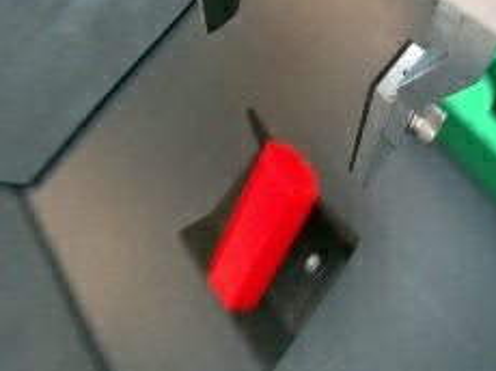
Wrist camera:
Quick check: width of the red bar?
=> About 4.6 cm across.
